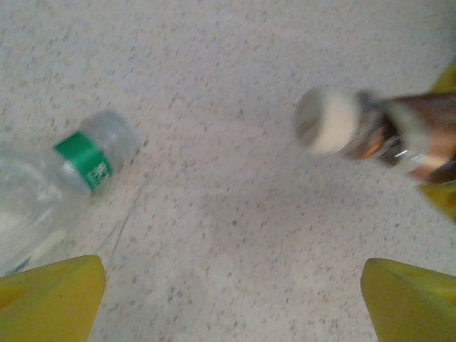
Prompt: do i go right to grab the green label? True or false?
Response: false

Prompt: fingertips to the green label, forward component along the approach axis only in mm? Use a full sentence.
Response: The approach depth from the fingertips to the green label is about 83 mm.

